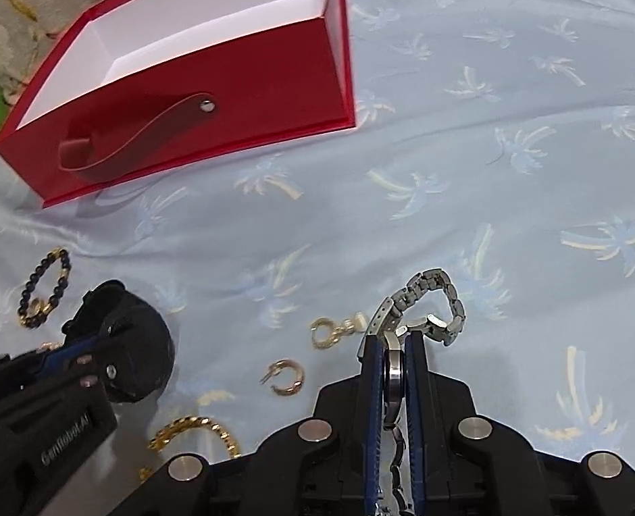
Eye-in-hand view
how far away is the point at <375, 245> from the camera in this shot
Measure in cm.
~22.7 centimeters
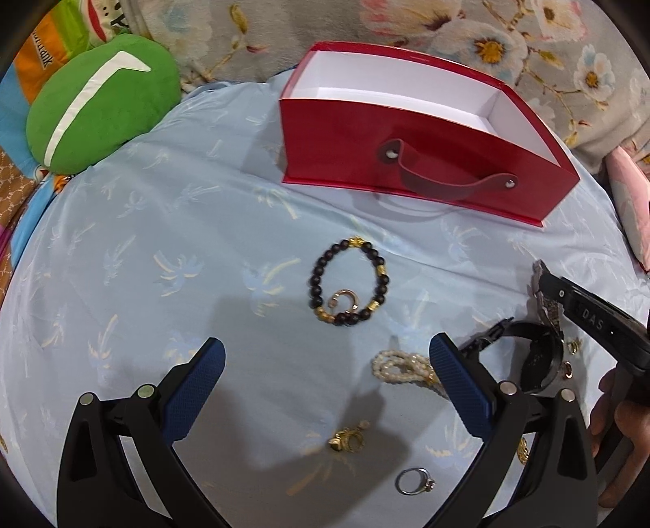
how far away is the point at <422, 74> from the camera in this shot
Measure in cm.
~29.2 centimeters
